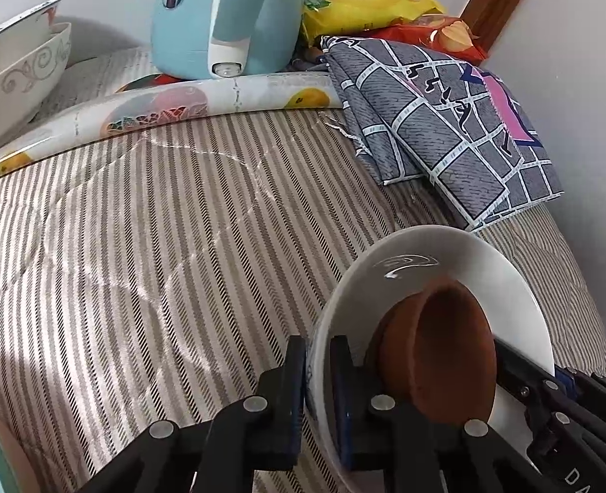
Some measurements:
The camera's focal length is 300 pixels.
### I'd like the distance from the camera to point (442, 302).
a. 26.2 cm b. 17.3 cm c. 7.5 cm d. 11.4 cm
d

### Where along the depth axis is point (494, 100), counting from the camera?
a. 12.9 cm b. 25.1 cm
b

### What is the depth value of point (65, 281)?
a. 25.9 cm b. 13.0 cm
b

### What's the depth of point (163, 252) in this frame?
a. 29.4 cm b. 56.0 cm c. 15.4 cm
c

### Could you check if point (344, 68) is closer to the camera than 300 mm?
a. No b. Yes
b

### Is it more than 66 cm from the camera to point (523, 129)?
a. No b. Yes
a

